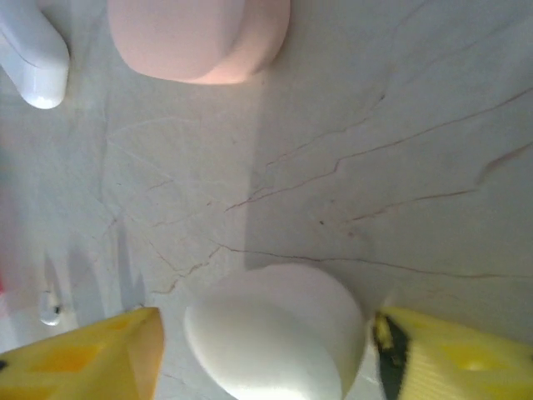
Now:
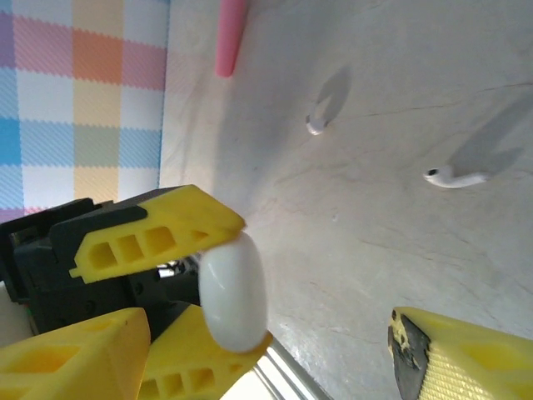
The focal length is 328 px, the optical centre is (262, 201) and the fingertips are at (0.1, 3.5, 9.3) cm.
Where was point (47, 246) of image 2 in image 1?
out of view
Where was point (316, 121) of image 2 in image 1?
[50, 310]
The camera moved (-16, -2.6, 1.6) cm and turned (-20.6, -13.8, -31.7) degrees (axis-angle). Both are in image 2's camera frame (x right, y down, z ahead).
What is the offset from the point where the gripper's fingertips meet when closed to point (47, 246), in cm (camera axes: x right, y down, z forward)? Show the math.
In image 1: out of view, so can't triangulate
Depth: about 12.7 cm
Right of the camera = (x - centre x) * depth / focal length = (47 - 262) * 12.7 / 328 = -8.3 cm
Down from the camera = (y - centre y) * depth / focal length = (246 - 201) * 12.7 / 328 = 1.7 cm
From the fingertips = (right, down, depth) - fingertips = (-8.3, 1.7, 12.7) - (0.1, 3.5, 9.3) = (-8.4, -1.8, 3.4) cm
Between the fingers? no
